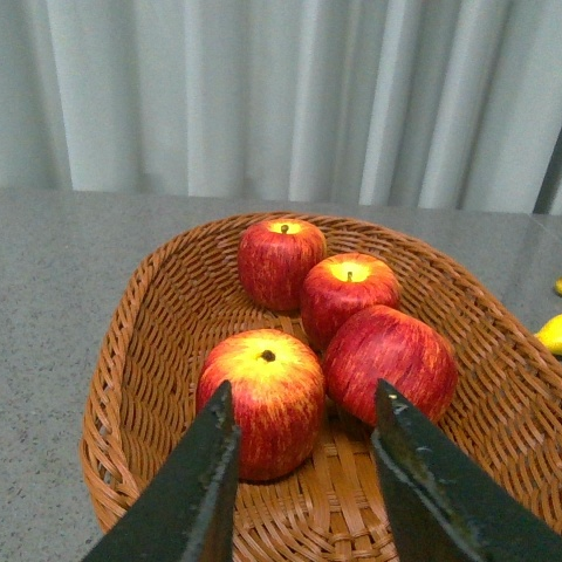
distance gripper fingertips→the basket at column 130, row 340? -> 17.5 cm.
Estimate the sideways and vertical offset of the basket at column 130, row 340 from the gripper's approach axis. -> 7.7 cm left; 8.7 cm down.
